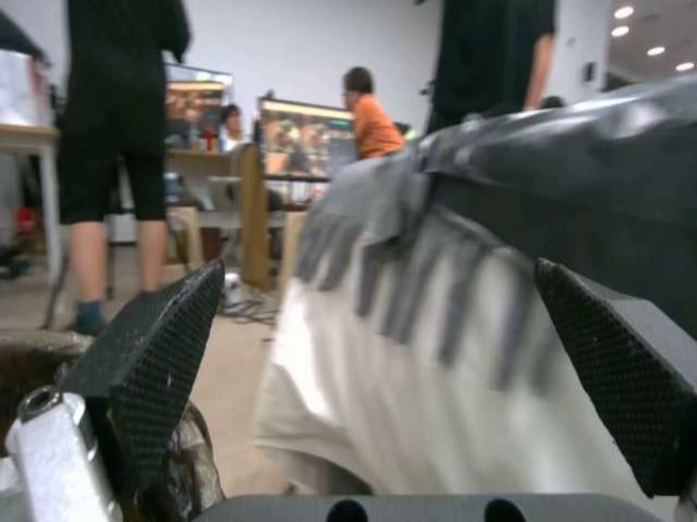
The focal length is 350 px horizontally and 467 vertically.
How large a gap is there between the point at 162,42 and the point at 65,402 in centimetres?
166.7

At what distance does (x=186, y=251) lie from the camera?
5.725 ft

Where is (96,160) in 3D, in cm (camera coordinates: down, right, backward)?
(-27.0, -90.9, -127.6)

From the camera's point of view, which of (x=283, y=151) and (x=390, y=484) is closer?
(x=390, y=484)

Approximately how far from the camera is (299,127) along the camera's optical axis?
5.568ft

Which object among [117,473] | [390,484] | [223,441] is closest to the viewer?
[117,473]

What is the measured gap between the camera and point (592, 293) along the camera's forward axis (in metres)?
0.094

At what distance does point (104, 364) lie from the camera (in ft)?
0.241

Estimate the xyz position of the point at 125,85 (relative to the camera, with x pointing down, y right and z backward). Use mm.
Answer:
(-476, -805, -1279)

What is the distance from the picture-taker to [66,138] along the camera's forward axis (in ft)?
4.055

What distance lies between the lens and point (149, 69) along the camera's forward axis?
1.343 m

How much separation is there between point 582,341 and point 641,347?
0.066ft

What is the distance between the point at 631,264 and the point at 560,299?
15.2 cm

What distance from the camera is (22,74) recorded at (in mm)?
1523

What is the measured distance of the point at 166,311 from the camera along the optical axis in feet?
0.288

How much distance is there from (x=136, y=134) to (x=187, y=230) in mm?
476

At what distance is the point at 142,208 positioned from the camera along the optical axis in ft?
4.619

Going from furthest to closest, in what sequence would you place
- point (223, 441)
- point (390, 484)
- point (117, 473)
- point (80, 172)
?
1. point (80, 172)
2. point (223, 441)
3. point (390, 484)
4. point (117, 473)

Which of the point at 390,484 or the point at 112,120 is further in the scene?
the point at 112,120

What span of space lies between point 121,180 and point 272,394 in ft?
4.501

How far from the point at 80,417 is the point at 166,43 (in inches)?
66.14

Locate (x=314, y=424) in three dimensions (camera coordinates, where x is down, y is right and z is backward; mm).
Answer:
(123, -35, -354)
